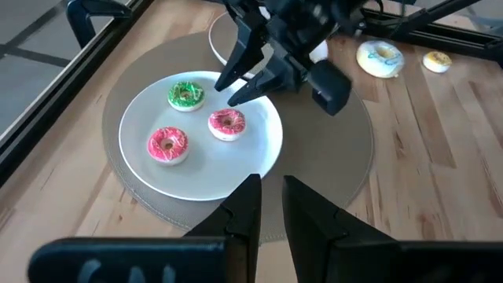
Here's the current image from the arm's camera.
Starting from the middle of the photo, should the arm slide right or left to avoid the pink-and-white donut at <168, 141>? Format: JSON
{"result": "right"}
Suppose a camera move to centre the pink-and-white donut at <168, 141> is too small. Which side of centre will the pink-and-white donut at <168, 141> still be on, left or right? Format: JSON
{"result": "left"}
